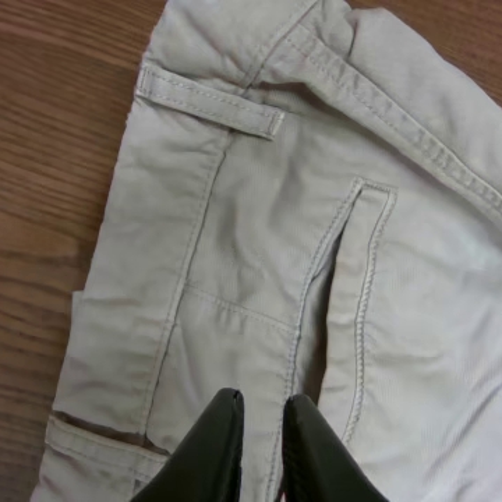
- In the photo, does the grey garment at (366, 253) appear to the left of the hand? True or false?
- False.
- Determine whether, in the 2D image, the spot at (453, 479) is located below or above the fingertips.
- The spot at (453, 479) appears below the fingertips in the 2D image.
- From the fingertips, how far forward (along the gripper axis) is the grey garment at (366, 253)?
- The forward offset of the grey garment at (366, 253) from the gripper's fingertips along the tool axis is 9.7 cm.
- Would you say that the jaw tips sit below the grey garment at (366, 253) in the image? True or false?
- True.
